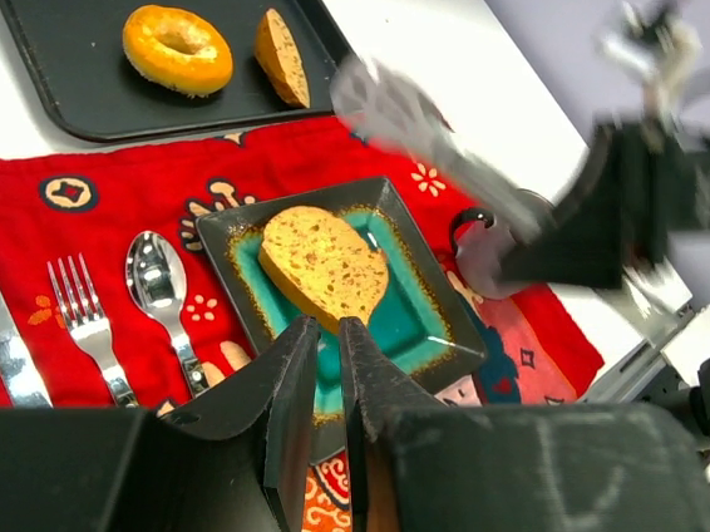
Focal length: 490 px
Q1. Is the spot at pixel x=491, y=93 less than 100 centimetres away from where the picture was taken? (Y/N)
A1. Y

Q2. Who's farther from the camera here, the spot at pixel x=52, y=478 or the spot at pixel x=703, y=444?
A2. The spot at pixel x=703, y=444

Q3. the camera and the spot at pixel x=119, y=64 more than 100 centimetres apart? (Y/N)
A3. N

Q4. How far is the spot at pixel x=302, y=48 away from the spot at pixel x=47, y=107? (Unit: cm) Roughly is fine. Say it as you would aloud.
A4. Thirty centimetres

Q5. What's the spatial distance between the spot at pixel x=491, y=93 and the spot at pixel x=119, y=64? (Unit: cm) Roughly is fine. Say it as you would aloud.
A5. Fifty centimetres

Q6. For this image, determine the depth of the spot at pixel x=302, y=48. (Unit: cm) Roughly is fine. Say it as you would aloud.
A6. Fifty-seven centimetres

Q7. Can you tell how far the spot at pixel x=47, y=107 is from the camera? (Unit: cm) Roughly is fine. Say it as you would aloud.
A7. Thirty-seven centimetres

